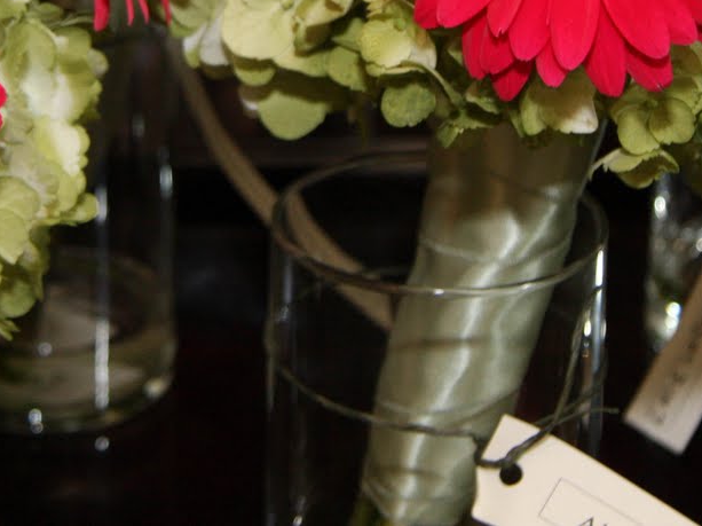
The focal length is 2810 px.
the glass vase rim at (403, 287) len ... 8.0 cm
